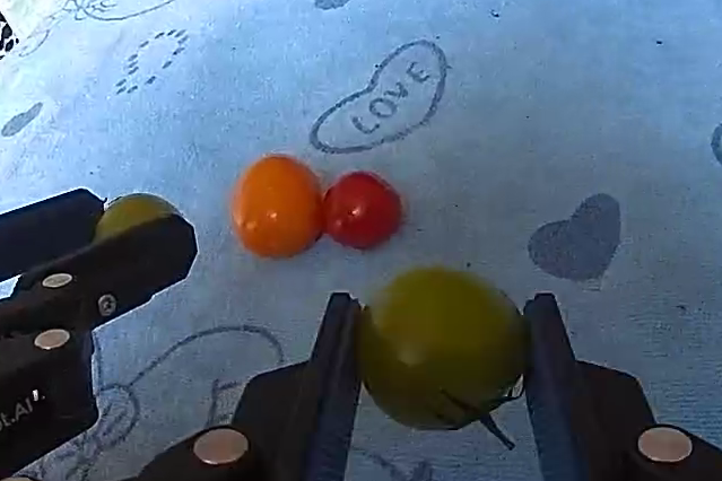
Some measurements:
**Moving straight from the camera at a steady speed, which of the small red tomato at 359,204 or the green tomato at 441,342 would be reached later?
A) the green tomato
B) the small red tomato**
B) the small red tomato

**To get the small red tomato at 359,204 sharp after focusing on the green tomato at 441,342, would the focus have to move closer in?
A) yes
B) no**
B) no

